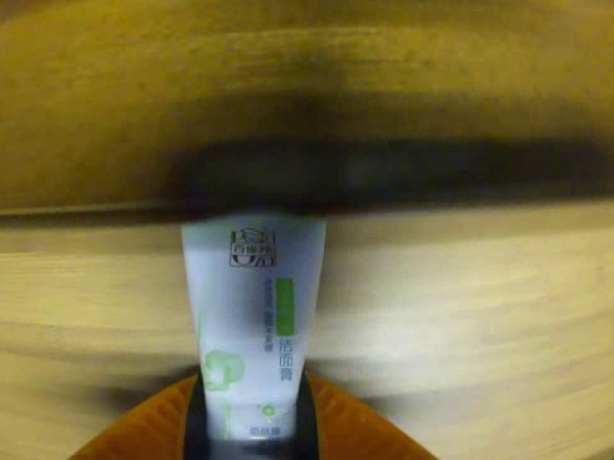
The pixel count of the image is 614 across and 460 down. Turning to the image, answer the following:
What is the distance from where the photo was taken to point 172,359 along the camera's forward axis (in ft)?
0.407

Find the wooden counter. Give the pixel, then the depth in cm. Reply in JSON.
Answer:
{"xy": [323, 52], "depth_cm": 6.9}

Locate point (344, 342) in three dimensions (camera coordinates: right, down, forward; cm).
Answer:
(1.3, 4.1, 12.7)

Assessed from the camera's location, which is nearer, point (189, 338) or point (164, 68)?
point (164, 68)

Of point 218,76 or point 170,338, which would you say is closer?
point 218,76

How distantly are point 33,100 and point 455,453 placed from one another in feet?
0.598

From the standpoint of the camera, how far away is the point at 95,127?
64 mm

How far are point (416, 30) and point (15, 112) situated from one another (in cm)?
8.2

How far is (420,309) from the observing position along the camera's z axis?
0.420 feet

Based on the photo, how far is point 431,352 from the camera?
129mm

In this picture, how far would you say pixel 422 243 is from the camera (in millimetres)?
126

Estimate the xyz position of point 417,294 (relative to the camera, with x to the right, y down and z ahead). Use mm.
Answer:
(36, 23, 128)

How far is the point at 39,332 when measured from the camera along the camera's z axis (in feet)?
0.397

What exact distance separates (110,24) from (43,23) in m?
0.020

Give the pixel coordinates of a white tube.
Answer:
(252, 342)

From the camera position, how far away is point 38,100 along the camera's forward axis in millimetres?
64

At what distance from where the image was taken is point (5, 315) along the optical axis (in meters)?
0.120

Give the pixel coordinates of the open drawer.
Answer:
(487, 342)
